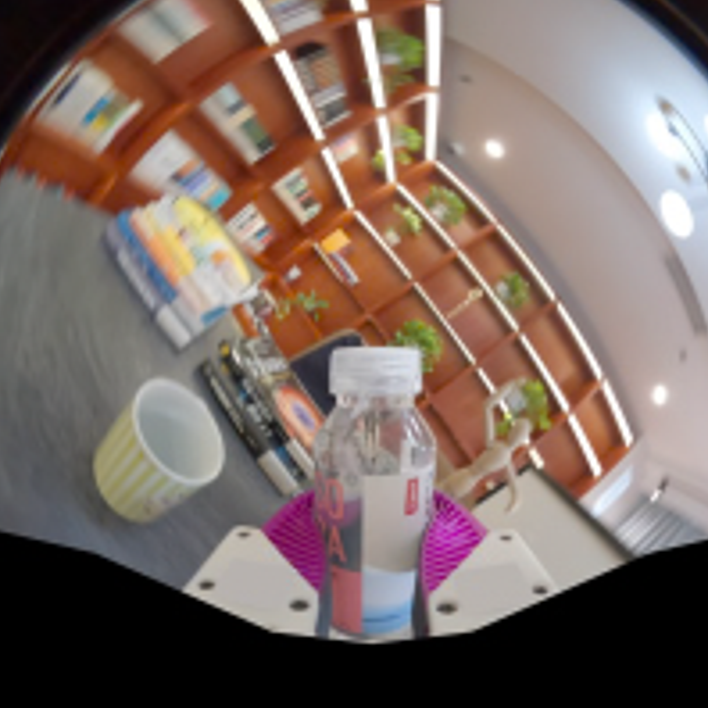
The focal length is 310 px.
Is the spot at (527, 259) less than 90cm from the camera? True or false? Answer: false
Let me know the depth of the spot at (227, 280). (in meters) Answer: About 0.442m from the camera.
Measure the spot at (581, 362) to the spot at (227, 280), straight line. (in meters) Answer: Estimated: 2.796m.
